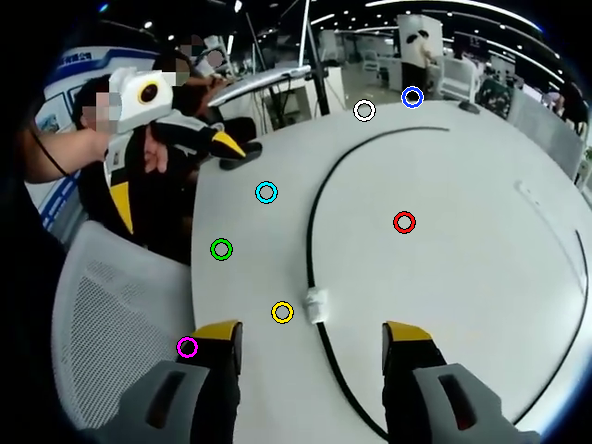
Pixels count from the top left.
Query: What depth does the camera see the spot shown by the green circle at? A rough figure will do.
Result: 25 cm
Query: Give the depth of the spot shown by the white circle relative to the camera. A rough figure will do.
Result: 47 cm
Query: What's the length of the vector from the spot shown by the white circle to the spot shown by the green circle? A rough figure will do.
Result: 51 cm
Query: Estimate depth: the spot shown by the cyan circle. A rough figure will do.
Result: 30 cm
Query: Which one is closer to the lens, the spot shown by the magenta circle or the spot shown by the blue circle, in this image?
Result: the spot shown by the magenta circle
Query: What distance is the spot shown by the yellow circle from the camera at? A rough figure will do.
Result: 18 cm
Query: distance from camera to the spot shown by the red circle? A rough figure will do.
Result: 22 cm
